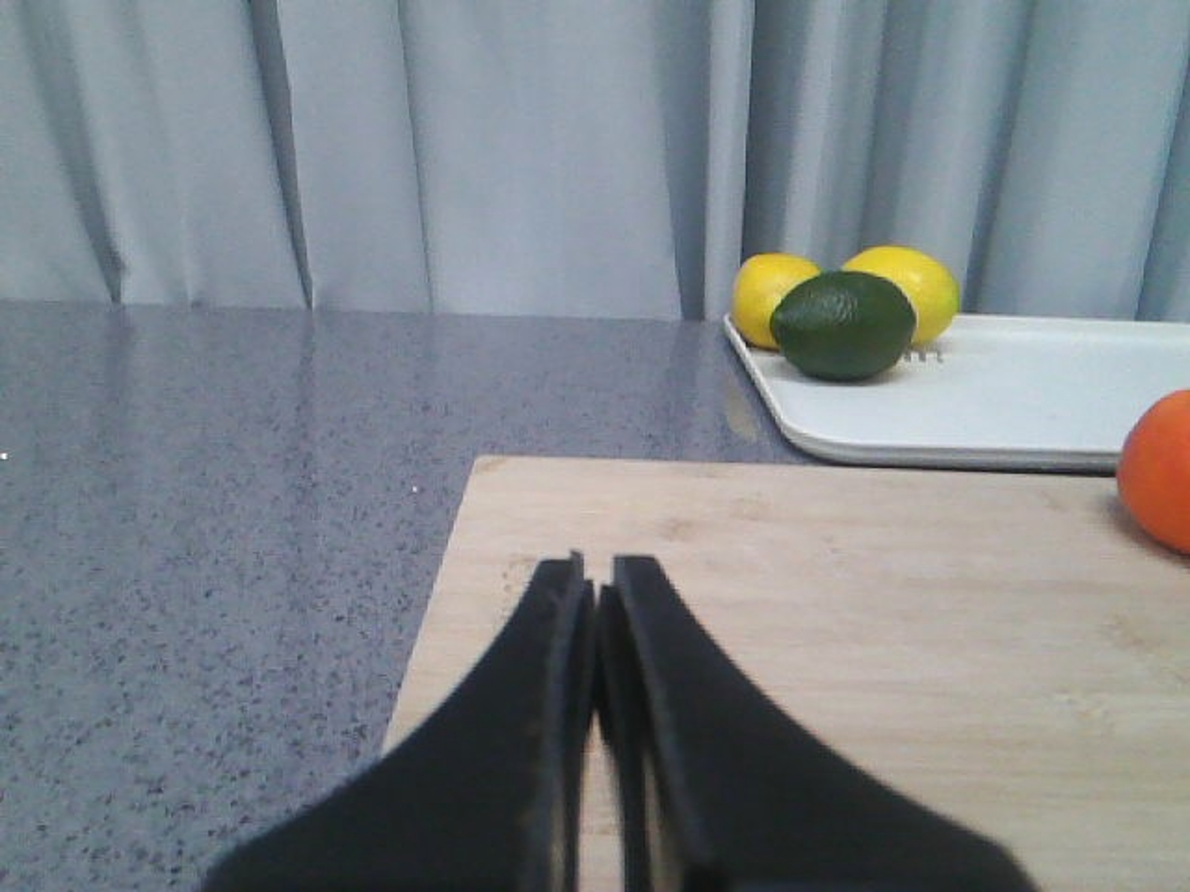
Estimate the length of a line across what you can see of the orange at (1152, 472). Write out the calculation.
Physical span ≈ 4.9 cm
Endpoints: (1152, 406), (1152, 536)
Span in pixels = 536 - 406 = 130 px
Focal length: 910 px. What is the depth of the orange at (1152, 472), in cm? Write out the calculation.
Distance = focal length * physical span / span in pixels = 910 * 4.9 / 130 = 34.3 cm
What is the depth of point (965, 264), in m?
0.714
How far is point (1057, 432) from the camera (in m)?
0.487
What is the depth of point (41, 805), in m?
0.218
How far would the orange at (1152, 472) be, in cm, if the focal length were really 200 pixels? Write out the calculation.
Distance = focal length * physical span / span in pixels = 200 * 4.9 / 130 = 7.5 cm
